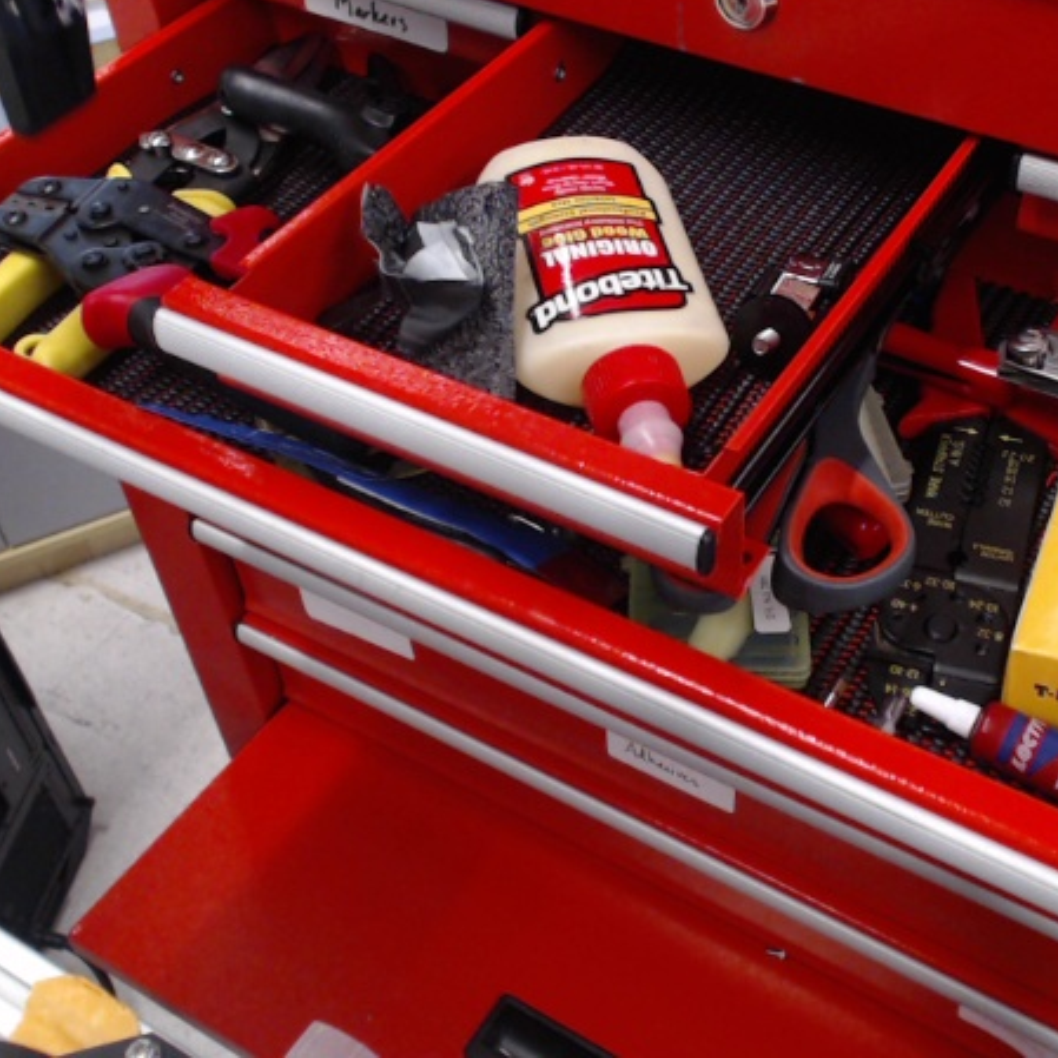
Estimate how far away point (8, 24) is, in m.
0.364
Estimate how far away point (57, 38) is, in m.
0.390
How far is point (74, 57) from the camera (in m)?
0.397
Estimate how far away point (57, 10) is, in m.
0.366
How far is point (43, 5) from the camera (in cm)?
36.6
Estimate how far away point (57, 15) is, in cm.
36.6
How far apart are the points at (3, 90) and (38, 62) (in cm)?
1.2
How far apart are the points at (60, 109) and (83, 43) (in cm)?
2.0
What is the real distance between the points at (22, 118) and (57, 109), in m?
0.012
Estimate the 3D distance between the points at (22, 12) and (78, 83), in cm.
3.5
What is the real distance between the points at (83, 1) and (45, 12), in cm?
1.0
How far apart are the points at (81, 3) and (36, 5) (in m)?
0.011
